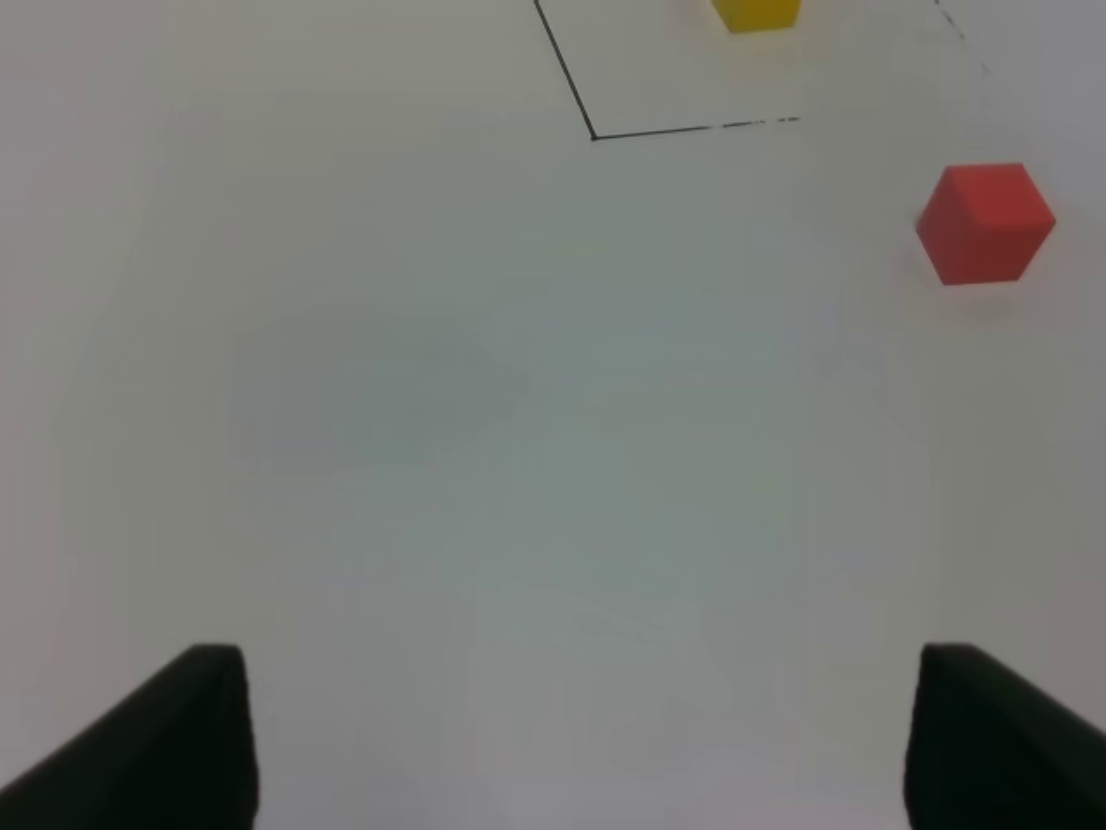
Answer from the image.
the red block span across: 6 cm
